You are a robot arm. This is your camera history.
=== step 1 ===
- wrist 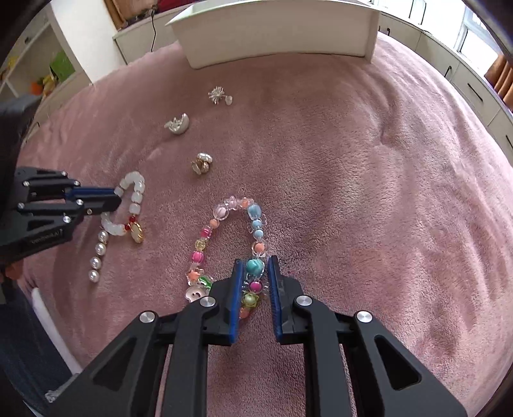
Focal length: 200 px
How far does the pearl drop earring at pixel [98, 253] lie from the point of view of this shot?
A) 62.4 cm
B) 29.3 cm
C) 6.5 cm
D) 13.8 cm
D) 13.8 cm
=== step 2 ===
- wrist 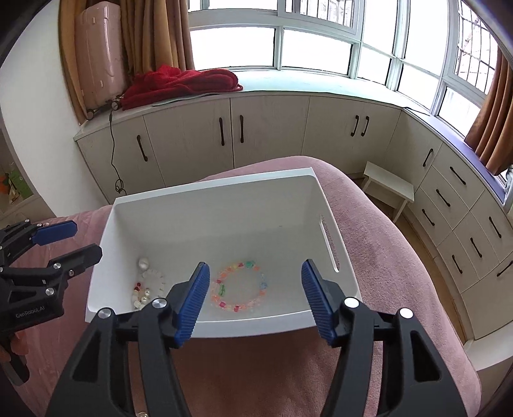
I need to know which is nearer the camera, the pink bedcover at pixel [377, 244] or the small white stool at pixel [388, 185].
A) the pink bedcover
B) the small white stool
A) the pink bedcover
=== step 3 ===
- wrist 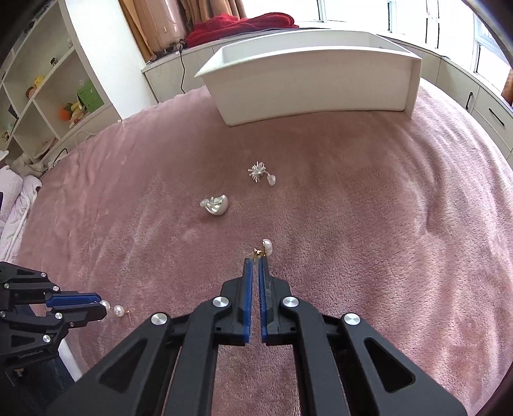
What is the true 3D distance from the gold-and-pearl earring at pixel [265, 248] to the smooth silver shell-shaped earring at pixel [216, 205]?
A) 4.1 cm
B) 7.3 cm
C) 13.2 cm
B) 7.3 cm
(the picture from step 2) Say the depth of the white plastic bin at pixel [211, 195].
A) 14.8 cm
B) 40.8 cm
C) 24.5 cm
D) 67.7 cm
C) 24.5 cm
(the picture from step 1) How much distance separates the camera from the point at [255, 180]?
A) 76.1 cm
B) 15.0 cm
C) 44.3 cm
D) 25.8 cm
B) 15.0 cm
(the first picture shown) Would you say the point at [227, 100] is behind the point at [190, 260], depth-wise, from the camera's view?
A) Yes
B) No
A) Yes
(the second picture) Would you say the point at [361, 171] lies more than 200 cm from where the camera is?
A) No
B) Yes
A) No
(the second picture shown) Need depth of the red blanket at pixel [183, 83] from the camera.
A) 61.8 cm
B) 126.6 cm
A) 61.8 cm
